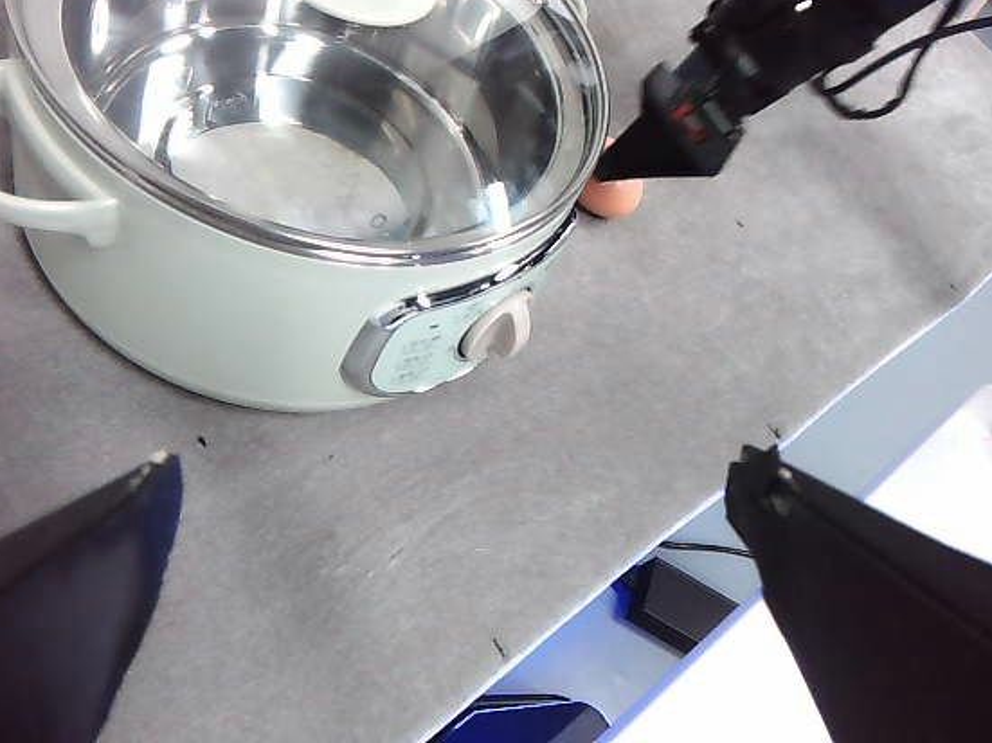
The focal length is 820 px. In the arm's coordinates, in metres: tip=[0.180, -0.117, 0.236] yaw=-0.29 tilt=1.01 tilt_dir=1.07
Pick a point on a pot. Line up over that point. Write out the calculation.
Pot: at (276, 186)
Going straight down, the gripper lands at: (278, 722)
Offset right in the picture ≈ -0.035 m
Offset up in the picture ≈ 0.254 m
Picture right, in the arm's axes = (cos(yaw), sin(yaw)) = (cos(-0.29), sin(-0.29)) = (0.958, -0.286)
Picture up, in the arm's axes = (-sin(yaw), cos(yaw)) = (0.286, 0.958)
Move = offset right × picture right + offset up × picture up = -0.035 × (0.958, -0.286) + 0.254 × (0.286, 0.958) = (0.039, 0.253) m
Target = tip + move = (0.180, -0.117) + (0.039, 0.253) = (0.219, 0.136) m
Distance to move = √(0.039² + 0.253²) = 0.256 m
Lined up before moving (within 0.02 m)? 0.256 ≥ 0.02, so no
